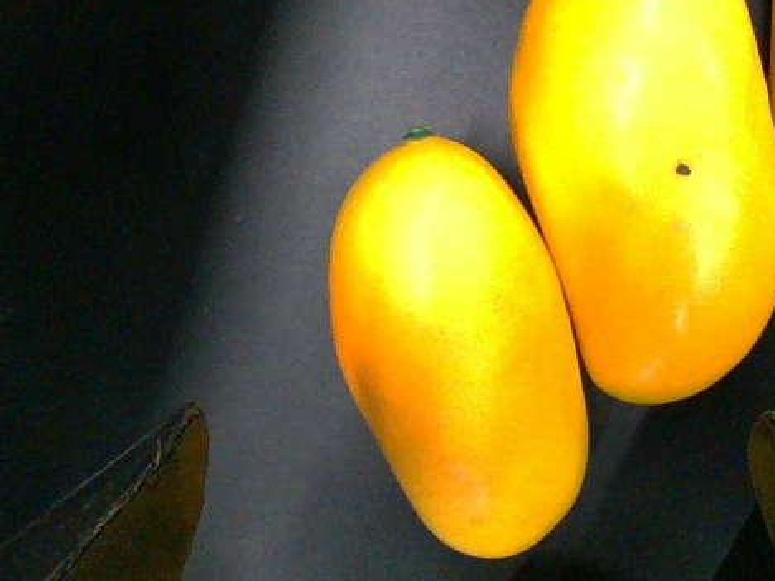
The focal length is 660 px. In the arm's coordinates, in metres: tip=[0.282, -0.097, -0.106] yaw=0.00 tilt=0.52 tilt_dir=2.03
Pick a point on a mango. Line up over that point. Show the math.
Mango: at (457, 341)
Going straight down, the gripper lands at: (512, 374)
Gap right in the picture ≈ -0.011 m
Gap up in the picture ≈ 0.008 m
Picture right, in the arm's axes = (cos(yaw), sin(yaw)) = (cos(0.00), sin(0.00)) = (1.000, 0.000)
Picture up, in the arm's axes = (-sin(yaw), cos(yaw)) = (0.000, 1.000)
Move = gap right · picture right + gap up · picture up = -0.011 · (1.000, 0.000) + 0.008 · (0.000, 1.000) = (-0.011, 0.008) m
Target = tip + move = (0.282, -0.097) + (-0.011, 0.008) = (0.271, -0.089) m
Distance to move = √((-0.011)² + 0.008²) = 0.014 m
Lined up before moving (within 0.02 m)? 0.014 < 0.02, so yes
